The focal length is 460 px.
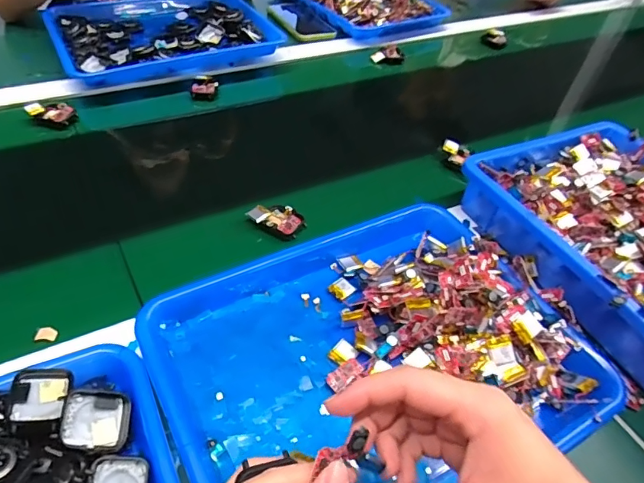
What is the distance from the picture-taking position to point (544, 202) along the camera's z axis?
1.621ft

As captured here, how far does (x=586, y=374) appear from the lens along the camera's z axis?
399mm

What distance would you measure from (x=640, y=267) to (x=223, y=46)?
0.62 meters

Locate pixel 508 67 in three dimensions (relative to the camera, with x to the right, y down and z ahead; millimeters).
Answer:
(532, -500, 1365)

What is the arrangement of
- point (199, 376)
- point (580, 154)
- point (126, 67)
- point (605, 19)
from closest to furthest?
point (199, 376), point (580, 154), point (126, 67), point (605, 19)

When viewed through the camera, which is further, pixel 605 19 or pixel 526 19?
pixel 605 19

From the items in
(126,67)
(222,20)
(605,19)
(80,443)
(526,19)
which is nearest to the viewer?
(80,443)

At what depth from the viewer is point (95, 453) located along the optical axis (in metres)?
0.29

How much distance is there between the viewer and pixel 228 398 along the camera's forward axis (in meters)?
0.35

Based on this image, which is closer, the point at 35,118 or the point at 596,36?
the point at 35,118

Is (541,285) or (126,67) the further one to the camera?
(126,67)

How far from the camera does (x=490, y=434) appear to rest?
0.729ft

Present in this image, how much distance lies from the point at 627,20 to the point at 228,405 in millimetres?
1285

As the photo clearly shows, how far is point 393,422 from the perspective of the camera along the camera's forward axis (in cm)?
26.4

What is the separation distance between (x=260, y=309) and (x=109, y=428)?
0.496 ft

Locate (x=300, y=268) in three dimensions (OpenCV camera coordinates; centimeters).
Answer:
(-2.1, 2.6, 45.1)

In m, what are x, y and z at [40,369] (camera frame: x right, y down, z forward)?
(-0.197, 0.090, 0.314)

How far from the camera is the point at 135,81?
2.103 feet

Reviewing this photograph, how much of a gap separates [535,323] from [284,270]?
8.71 inches

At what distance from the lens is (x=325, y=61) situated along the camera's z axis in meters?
0.82

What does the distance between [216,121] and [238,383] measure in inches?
26.03

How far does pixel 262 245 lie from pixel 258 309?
0.10 metres

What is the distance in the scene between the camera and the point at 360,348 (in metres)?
0.39
